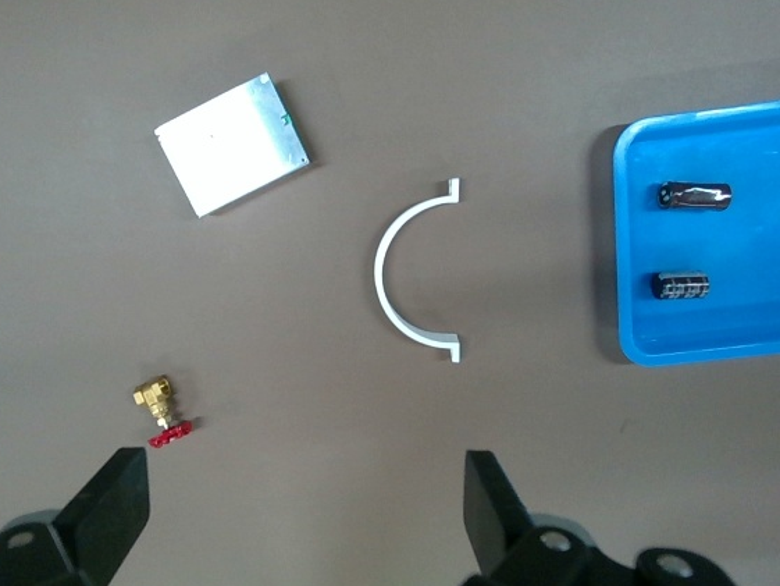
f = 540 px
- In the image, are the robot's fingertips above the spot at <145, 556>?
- Yes.
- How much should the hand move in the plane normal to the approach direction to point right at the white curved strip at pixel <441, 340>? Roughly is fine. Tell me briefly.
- Shift 5 in right and 2 in down.
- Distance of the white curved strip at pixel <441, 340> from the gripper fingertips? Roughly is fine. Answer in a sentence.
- The white curved strip at pixel <441, 340> sits 18 in from the gripper's fingertips.
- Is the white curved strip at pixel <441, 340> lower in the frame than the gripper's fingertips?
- No.
